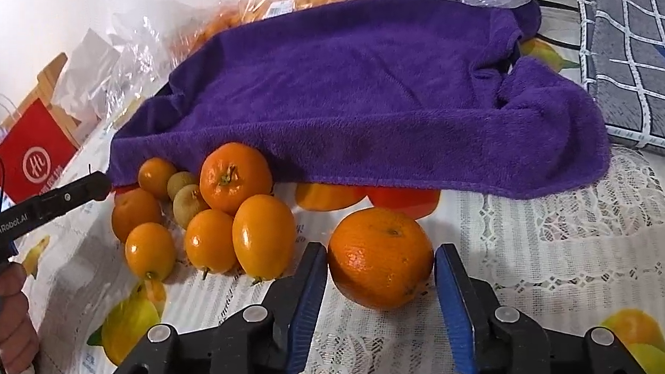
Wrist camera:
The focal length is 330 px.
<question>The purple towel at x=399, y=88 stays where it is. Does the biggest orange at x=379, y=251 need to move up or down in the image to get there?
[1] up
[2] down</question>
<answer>1</answer>
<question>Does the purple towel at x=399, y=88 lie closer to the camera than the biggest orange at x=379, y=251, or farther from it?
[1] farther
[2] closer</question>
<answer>1</answer>
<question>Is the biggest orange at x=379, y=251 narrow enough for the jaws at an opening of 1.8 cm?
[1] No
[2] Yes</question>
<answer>1</answer>
